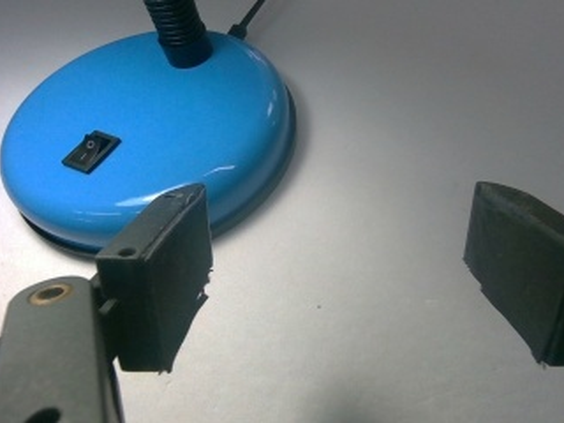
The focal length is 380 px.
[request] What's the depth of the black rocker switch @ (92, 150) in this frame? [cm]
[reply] about 17.2 cm
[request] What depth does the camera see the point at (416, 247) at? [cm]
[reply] about 15.4 cm
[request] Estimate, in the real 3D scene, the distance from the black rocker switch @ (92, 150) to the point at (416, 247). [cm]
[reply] about 14.4 cm
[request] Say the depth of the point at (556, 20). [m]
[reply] about 0.226 m
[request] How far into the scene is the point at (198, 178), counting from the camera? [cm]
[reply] about 16.0 cm
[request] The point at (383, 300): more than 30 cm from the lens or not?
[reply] no
